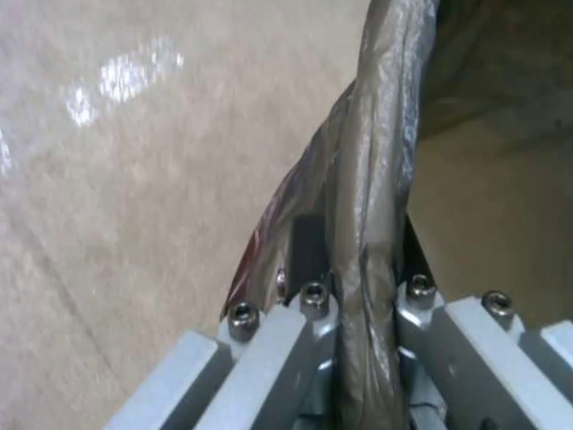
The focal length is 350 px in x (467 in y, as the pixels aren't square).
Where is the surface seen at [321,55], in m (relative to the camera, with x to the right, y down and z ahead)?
(0.060, -0.201, 0.595)

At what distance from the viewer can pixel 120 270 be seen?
1.261ft

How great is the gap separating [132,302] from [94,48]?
10.29 inches

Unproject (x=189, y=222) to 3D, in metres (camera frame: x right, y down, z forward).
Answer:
(-0.113, 0.007, 0.427)

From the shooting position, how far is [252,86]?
0.528m

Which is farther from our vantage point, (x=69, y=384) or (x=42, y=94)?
(x=42, y=94)

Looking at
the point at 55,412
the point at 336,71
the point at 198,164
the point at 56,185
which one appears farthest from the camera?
the point at 336,71

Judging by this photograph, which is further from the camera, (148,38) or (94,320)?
(148,38)

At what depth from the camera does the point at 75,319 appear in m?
0.357

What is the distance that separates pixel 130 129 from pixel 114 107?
3.1cm

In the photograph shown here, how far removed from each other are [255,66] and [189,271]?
0.265 meters

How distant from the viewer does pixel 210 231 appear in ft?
1.415

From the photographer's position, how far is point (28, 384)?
0.328 m

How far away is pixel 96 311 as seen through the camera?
1.195 feet

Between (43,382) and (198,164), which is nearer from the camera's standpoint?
(43,382)

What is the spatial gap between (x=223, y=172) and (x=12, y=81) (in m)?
0.250

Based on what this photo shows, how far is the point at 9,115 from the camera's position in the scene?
0.402m

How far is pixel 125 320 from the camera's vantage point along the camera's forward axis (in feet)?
1.212

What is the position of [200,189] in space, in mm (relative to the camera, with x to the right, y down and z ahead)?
(-106, -23, 446)

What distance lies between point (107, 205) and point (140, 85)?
0.445 feet

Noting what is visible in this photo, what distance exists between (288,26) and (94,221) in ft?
1.247

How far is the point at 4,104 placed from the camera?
0.405m

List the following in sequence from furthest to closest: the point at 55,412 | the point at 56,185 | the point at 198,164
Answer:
the point at 198,164
the point at 56,185
the point at 55,412
